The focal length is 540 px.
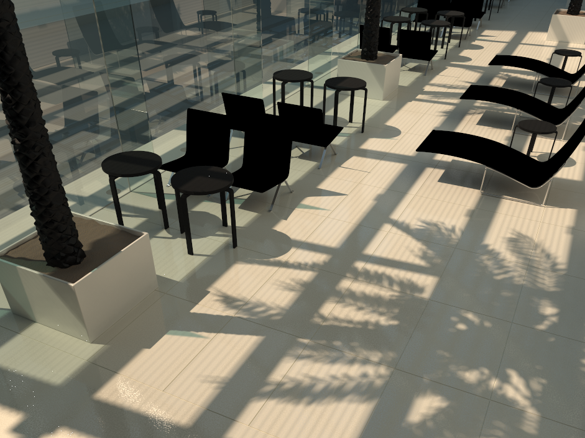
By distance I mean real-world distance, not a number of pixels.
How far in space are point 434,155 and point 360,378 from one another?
521 cm

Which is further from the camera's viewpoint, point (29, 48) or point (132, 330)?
point (29, 48)

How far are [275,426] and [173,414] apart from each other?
2.70 feet

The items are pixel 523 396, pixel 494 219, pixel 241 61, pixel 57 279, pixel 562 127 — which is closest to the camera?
pixel 523 396

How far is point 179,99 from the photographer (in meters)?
8.22

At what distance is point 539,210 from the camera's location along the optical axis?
284 inches

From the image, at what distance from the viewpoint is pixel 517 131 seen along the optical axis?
9.82 meters

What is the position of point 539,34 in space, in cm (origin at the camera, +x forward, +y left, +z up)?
(1686, -715, 524)

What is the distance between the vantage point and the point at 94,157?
272 inches

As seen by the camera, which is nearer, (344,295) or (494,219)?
(344,295)

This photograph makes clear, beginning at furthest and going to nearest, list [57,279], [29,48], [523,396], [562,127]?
[562,127]
[29,48]
[57,279]
[523,396]

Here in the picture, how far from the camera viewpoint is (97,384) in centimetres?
440

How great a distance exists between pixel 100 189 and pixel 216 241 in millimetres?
1766

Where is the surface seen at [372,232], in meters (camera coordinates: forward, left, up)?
(6.69, -0.98, -0.16)

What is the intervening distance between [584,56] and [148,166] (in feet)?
41.5

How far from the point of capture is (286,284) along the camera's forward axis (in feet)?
18.7

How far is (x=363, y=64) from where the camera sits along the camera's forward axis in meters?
11.1

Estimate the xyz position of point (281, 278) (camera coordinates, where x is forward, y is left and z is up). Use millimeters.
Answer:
(5805, 120, -631)

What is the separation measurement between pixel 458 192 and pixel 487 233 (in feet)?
3.70

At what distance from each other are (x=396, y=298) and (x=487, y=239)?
176 centimetres

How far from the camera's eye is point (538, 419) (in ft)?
13.4

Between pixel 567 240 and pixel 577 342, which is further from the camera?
pixel 567 240

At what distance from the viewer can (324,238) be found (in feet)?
21.5
